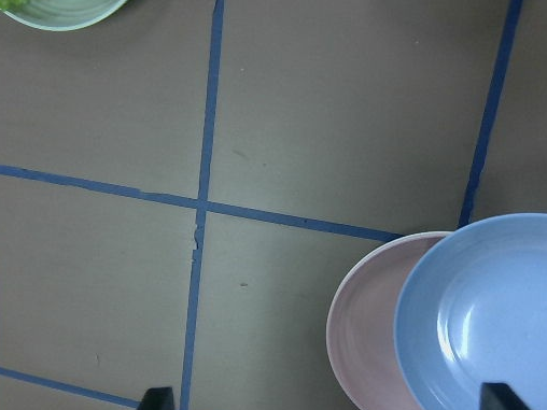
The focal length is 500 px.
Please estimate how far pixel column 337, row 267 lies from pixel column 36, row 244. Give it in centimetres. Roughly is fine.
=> 32 cm
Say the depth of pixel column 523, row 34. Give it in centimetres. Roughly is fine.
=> 40 cm
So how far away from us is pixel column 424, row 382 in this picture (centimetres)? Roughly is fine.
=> 43 cm
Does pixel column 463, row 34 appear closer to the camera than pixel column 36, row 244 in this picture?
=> yes
